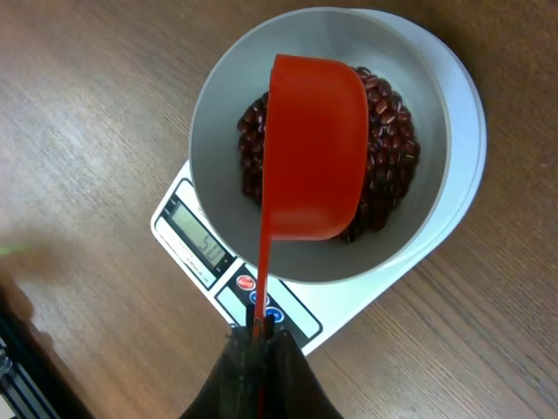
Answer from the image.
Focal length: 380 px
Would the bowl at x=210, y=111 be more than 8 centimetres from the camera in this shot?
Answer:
Yes.
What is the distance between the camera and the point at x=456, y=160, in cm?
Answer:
18.6 centimetres.
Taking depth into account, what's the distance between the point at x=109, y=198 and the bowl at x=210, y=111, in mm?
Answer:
185 millimetres.
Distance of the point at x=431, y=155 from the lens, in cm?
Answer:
17.1 centimetres.
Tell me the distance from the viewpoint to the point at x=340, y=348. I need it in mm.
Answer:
263 millimetres.
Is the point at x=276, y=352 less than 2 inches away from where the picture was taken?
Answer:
No.
